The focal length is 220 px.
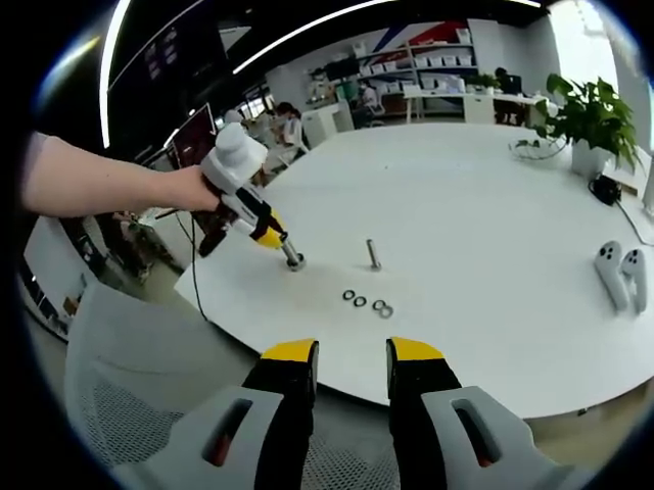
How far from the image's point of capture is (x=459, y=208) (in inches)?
15.76

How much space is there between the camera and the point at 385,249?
1.241ft

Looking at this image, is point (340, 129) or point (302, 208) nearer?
point (302, 208)

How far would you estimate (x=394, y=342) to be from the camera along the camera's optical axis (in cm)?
9.8

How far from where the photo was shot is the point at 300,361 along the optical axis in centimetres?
8.4

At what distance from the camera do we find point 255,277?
42.2 centimetres

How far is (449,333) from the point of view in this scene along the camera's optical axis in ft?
0.77

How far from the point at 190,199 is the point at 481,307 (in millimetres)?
417

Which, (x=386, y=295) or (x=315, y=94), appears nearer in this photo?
(x=386, y=295)

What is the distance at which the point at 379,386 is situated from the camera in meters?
0.21

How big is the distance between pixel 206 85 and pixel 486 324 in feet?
20.65

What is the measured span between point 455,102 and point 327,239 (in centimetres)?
524.9

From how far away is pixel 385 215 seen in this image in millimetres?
450

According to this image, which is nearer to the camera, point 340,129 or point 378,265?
point 378,265

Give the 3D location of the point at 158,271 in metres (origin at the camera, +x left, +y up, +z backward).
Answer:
(2.876, -0.403, -2.430)

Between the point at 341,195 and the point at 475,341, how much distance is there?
1.544ft

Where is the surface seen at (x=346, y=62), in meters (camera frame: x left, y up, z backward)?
(-0.054, 3.327, -2.904)
